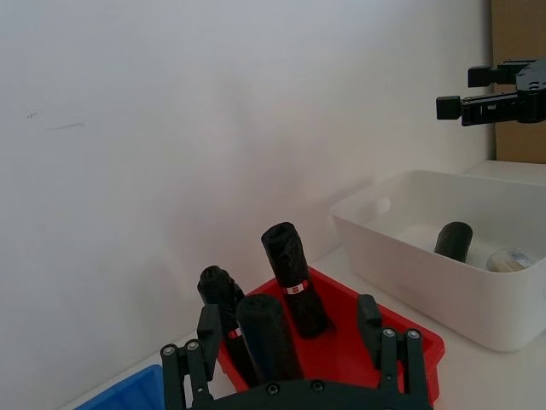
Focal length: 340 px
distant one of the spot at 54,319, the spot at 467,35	the spot at 467,35
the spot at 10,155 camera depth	39.2 centimeters
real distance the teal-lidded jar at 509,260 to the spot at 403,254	15.0 centimeters
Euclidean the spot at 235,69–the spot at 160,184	20.3 centimeters
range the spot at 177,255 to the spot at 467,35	75.0 centimeters
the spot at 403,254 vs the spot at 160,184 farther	the spot at 160,184
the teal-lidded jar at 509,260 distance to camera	43.5 centimeters
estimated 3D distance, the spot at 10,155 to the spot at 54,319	21.7 centimeters
